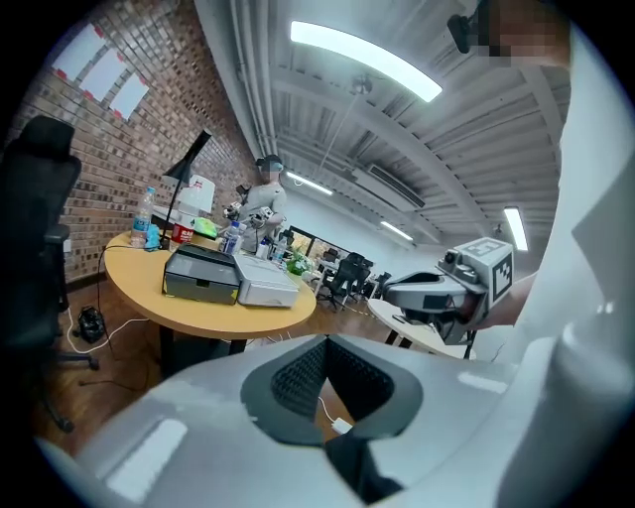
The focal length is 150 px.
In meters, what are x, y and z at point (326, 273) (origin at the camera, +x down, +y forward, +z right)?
(0.355, 3.275, 0.136)

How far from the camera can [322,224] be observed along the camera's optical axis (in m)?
4.626

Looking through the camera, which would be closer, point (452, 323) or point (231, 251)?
point (452, 323)

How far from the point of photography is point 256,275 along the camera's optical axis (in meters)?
0.467

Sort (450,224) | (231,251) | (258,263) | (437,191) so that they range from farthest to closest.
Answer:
1. (450,224)
2. (437,191)
3. (231,251)
4. (258,263)

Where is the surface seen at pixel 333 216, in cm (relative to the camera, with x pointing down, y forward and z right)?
(-129.0, 464.0, 41.6)

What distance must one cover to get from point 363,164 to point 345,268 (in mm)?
2177

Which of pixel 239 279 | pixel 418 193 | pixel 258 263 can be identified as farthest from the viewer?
pixel 418 193

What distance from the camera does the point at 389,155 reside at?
2185mm

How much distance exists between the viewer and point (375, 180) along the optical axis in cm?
260.9

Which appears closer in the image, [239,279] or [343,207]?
[239,279]

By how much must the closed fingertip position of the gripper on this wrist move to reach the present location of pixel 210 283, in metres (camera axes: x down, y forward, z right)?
(0.013, 0.218, -0.287)

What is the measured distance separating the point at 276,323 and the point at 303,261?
36.9cm

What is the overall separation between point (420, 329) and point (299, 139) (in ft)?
11.528

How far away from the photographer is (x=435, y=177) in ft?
5.685

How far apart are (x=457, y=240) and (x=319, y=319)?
4268mm

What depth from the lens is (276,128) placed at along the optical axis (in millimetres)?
2388

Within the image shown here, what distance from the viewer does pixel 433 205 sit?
9.516ft

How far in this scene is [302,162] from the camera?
3487 millimetres

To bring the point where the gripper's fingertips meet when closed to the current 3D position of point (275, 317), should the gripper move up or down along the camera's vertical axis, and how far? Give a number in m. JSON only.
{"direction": "down", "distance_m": 0.128}

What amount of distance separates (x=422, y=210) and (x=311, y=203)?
320.5cm

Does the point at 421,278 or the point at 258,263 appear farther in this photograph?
the point at 258,263

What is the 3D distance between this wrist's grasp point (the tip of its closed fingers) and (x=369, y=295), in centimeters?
485.2

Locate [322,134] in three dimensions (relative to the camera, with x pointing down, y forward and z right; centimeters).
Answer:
(-228.2, 231.3, 4.0)

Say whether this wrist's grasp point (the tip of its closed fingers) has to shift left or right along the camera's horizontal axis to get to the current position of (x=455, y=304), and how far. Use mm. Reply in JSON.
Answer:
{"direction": "right", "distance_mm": 153}

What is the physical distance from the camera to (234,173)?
99.47 inches

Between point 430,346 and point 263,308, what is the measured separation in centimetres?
82.4
